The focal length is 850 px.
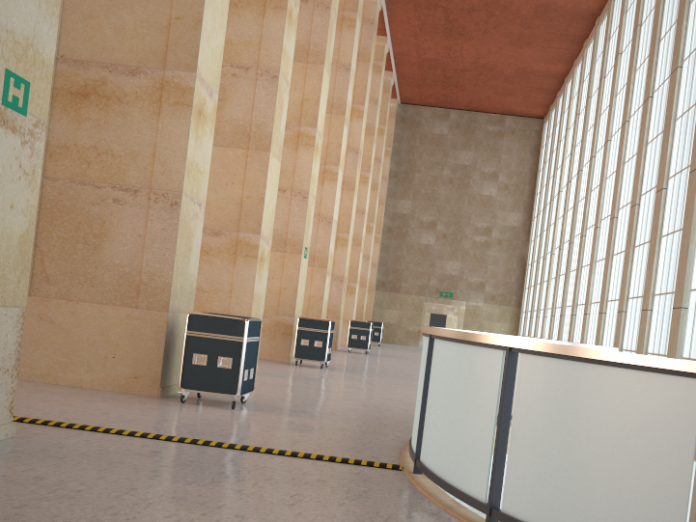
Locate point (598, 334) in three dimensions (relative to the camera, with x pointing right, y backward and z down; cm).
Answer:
(919, -3073, 267)

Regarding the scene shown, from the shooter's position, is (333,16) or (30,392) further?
(333,16)

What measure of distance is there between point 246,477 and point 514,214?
5442cm

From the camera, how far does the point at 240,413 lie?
13806mm

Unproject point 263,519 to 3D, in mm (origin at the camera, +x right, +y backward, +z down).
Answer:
(-719, -7118, 2183)

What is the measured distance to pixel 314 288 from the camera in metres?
34.6

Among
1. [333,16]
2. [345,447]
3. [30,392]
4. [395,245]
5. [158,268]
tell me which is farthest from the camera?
[395,245]

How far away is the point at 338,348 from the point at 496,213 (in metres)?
24.0

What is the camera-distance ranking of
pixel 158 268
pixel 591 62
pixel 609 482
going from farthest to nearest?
1. pixel 591 62
2. pixel 158 268
3. pixel 609 482

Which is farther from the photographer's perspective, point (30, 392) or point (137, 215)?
point (137, 215)

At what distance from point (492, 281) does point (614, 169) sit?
2876cm

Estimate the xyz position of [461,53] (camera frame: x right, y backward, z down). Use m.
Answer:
(6.54, -49.60, -11.81)

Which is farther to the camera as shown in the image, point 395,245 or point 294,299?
point 395,245

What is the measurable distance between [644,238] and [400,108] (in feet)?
125

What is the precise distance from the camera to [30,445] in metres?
9.27

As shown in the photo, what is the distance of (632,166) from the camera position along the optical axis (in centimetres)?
2950

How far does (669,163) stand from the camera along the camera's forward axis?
24.3 m

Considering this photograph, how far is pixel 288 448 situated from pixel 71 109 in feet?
25.4

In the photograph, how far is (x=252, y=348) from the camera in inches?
585

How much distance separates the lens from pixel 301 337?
1046 inches

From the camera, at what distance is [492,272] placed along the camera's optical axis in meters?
61.2

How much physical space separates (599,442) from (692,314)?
595 inches

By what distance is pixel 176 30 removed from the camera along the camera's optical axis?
15.2m
